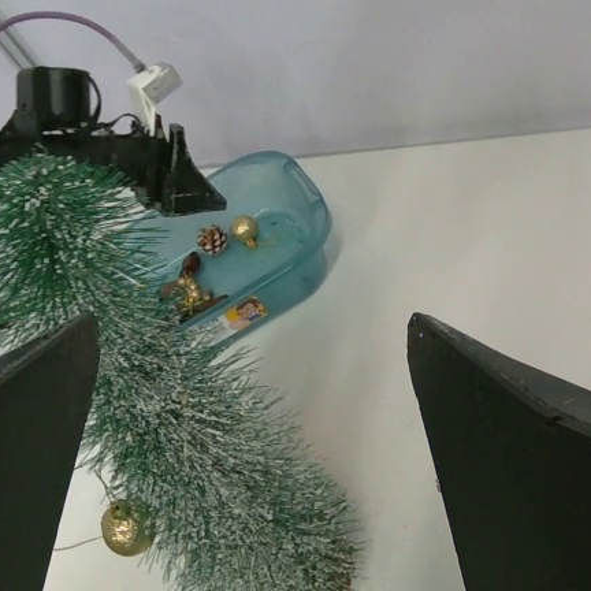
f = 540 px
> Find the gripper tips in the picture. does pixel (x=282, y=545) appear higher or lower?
Lower
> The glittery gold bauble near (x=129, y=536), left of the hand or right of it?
Left
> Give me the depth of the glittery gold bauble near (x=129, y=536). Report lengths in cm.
35.0 centimetres
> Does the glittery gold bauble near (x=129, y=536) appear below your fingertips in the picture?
Yes
